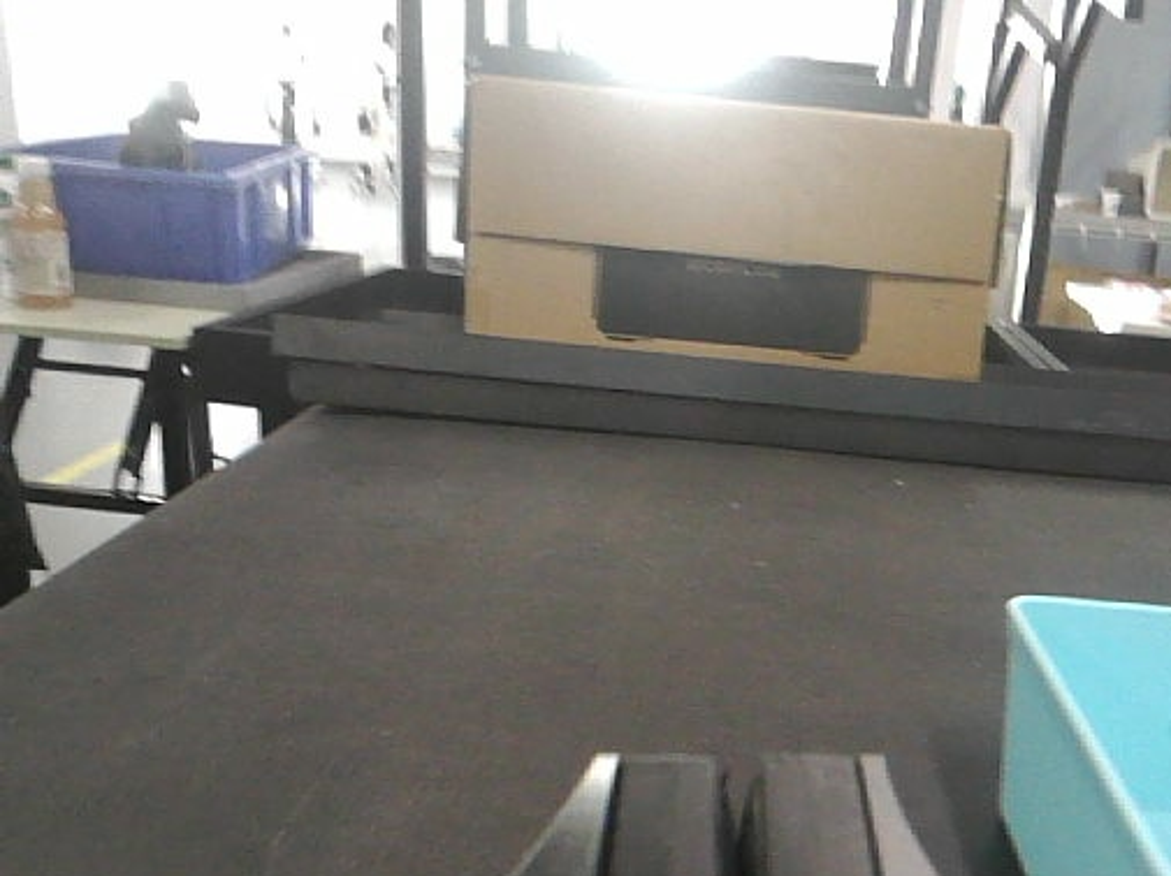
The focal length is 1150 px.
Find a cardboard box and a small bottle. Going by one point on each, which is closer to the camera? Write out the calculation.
Cardboard box: pixel (817, 202), depth ~ 97.7 cm
Small bottle: pixel (38, 230), depth ~ 141.0 cm
Comparison: 97.7 < 141.0
Closer: cardboard box
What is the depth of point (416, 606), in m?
0.670
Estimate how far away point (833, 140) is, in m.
0.963
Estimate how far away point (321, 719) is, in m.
0.549
